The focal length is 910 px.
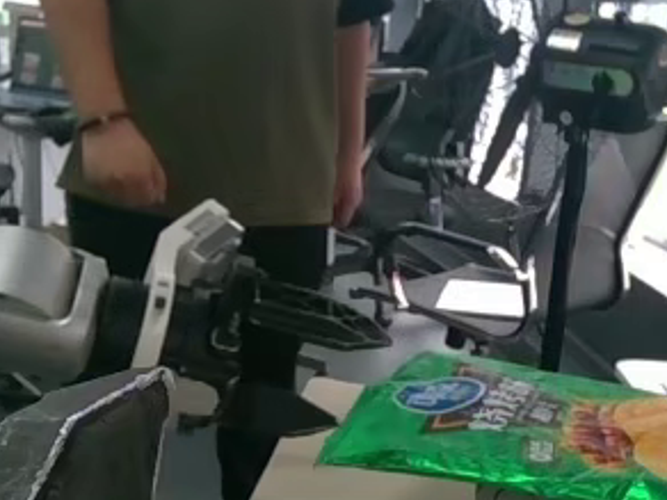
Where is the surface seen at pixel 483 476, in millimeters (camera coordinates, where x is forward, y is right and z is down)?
(423, 72, 109)

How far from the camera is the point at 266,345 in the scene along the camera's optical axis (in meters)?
0.464

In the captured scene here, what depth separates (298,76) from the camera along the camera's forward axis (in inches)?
42.81

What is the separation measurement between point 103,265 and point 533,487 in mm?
228

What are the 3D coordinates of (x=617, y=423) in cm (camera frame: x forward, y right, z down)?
(47.7, 15.6, 9.5)

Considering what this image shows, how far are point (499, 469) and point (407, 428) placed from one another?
5.9cm

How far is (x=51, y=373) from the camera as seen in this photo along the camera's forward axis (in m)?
0.413

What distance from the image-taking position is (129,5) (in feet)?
3.353

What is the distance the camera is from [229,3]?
40.50 inches

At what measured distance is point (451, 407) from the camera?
0.490 m

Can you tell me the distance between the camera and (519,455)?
1.448 ft

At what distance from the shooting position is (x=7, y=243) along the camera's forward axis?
414mm

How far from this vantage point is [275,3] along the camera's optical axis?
3.429ft

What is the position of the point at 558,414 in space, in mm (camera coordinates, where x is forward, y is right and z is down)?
(487, 125, 91)

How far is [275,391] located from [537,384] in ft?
0.521
